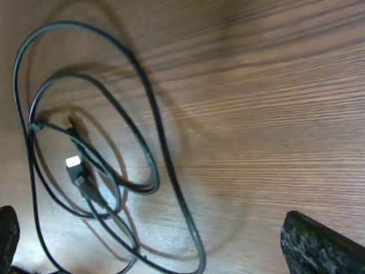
From the jaws, how far left or right is the plug at x=75, y=172?
=> From here, 9.2cm to the left.
